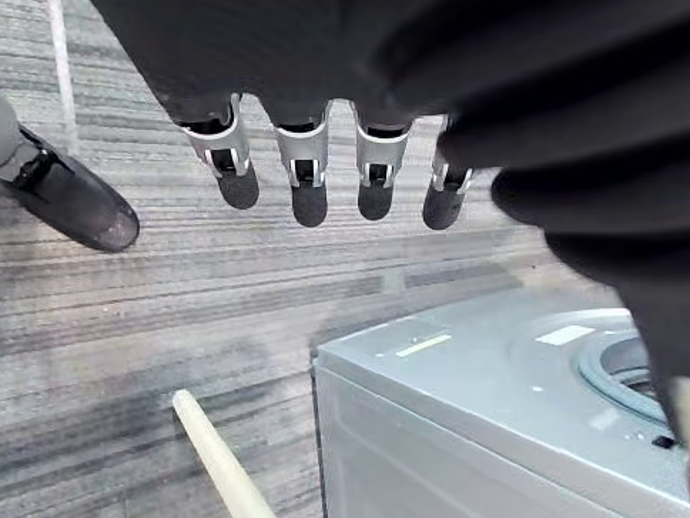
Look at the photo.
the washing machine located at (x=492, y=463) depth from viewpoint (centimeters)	36
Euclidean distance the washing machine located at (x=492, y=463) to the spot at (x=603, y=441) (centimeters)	10
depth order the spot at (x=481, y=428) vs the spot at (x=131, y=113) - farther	spot at (x=131, y=113)
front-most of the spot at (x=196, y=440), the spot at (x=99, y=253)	spot at (x=196, y=440)
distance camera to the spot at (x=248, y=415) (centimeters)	61
